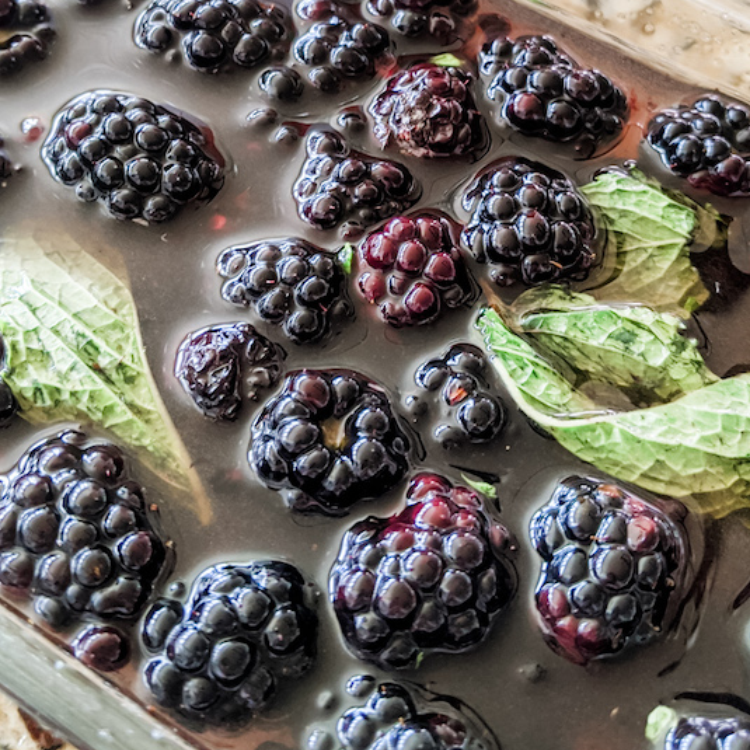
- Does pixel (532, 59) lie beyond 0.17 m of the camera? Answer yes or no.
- Yes
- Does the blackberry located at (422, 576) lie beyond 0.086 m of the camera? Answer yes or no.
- Yes
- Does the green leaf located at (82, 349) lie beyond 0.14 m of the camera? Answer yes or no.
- Yes
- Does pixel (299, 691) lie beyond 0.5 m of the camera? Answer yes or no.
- No
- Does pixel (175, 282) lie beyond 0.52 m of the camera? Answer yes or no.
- No
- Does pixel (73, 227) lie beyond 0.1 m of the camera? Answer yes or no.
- Yes
